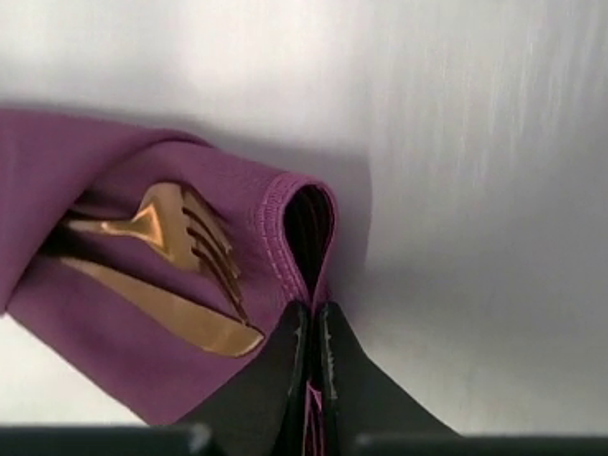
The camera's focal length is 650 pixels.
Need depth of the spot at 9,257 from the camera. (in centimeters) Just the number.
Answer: 23.0
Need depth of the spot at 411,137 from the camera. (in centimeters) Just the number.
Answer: 12.9
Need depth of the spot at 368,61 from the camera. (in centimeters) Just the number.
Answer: 13.1
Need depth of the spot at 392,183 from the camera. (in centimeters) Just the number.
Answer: 13.4
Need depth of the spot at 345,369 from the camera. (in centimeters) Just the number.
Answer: 10.0
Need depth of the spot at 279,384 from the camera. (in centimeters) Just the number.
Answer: 9.5
